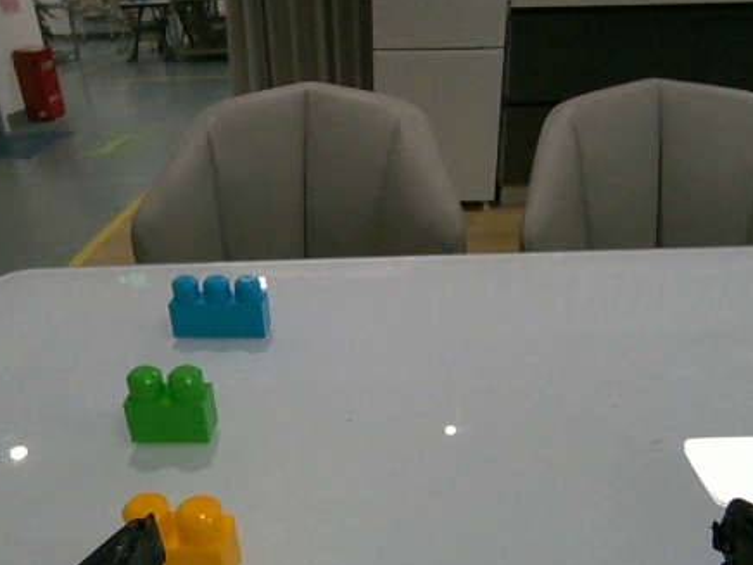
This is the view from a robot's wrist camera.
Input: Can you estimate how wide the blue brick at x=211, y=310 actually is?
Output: 6.1 centimetres.
